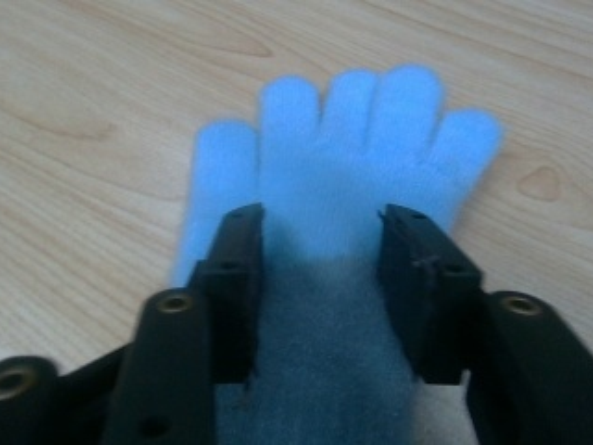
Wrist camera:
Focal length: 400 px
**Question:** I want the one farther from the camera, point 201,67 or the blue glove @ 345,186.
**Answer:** Point 201,67.

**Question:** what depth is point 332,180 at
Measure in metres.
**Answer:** 0.107 metres.

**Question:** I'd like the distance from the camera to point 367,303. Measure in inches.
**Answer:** 3.6 inches.

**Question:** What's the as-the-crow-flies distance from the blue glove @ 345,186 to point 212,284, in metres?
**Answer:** 0.049 metres.

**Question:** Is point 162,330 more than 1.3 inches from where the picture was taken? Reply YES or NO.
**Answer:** YES.

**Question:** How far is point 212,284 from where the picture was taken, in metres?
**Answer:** 0.071 metres.

